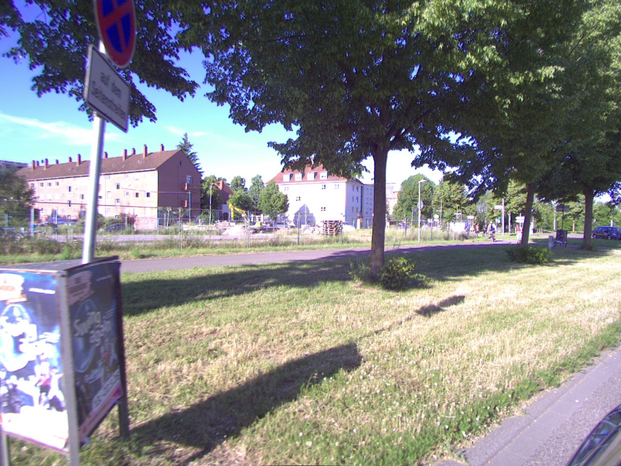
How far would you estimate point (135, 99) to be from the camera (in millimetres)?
2571

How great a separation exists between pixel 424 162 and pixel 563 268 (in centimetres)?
581

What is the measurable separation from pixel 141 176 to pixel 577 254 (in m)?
59.5

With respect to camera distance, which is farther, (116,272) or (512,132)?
(512,132)

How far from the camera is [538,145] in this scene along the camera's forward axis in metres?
12.1

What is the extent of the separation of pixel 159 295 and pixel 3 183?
5661 cm

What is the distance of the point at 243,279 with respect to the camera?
384 inches

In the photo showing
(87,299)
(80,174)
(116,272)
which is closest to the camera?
(87,299)

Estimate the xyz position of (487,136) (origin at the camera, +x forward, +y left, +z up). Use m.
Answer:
(13.31, -6.07, 3.20)

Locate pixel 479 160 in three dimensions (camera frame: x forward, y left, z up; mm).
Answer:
(16990, -7383, 3063)

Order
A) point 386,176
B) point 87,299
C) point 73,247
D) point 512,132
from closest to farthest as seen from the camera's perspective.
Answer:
point 87,299 < point 386,176 < point 512,132 < point 73,247

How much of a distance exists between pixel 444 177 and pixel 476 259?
408 centimetres

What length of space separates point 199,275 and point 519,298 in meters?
7.37

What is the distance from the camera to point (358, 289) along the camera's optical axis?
8625 millimetres

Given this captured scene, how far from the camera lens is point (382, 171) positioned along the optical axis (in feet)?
31.6

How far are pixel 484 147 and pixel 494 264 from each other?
4.60 metres

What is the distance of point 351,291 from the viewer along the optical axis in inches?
339

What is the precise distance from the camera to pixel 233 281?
939cm

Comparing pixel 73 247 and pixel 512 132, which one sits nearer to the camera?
pixel 512 132

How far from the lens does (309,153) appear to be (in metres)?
7.34

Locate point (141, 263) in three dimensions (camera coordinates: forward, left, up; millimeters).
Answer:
(12726, 5633, -986)

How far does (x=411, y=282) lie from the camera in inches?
401

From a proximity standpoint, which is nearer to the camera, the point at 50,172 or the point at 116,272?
the point at 116,272
